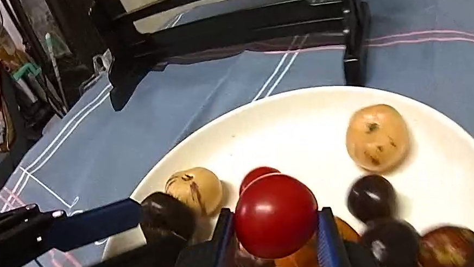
**Question:** Would the white oval plate located at [446, 181] have to move rightward in the picture to reach its centre?
**Answer:** No.

**Question:** Reading the photo as a north-up map, which of the dark brown fruit located at [452, 253] or the red tomato located at [277, 211] would you reach first when walking in from its southern edge?
**Answer:** The dark brown fruit.

**Question:** Which direction, right or left as seen in the image, should the dark brown fruit located at [452, 253] be nudged to get it farther from the red tomato located at [277, 211]?
**Answer:** Right.

**Question:** If a sheet slid horizontally across the camera's lens and covered the dark brown fruit located at [452, 253] before the red tomato located at [277, 211], which side did it come in from, left or right?
**Answer:** Right.

**Question:** If this photo were flipped left to right, which half would the part of the white oval plate located at [446, 181] appear in, left or right?
**Answer:** Left.

